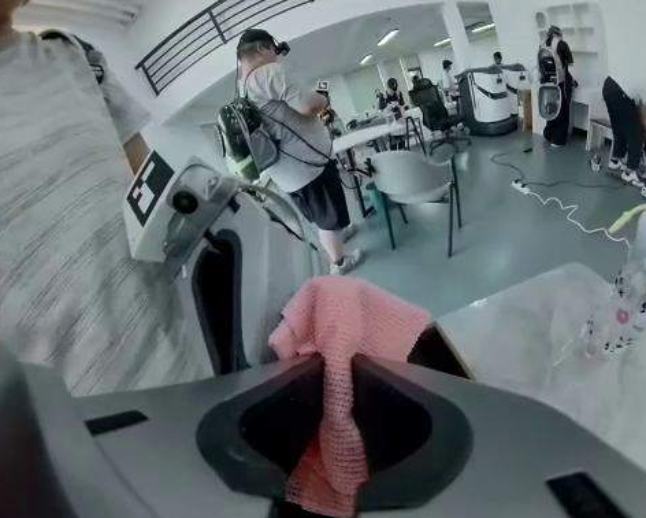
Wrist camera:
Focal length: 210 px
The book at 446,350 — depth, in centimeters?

17.5 centimeters, roughly.

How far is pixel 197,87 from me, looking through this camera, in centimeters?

249.9 centimeters or so.

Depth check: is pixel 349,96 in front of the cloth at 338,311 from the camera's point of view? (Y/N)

N.

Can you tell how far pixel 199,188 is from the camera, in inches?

It's roughly 4.9 inches from the lens.

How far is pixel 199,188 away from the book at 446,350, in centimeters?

About 25.1 centimeters, straight-line.

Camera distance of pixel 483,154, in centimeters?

The depth is 205.2 centimeters.

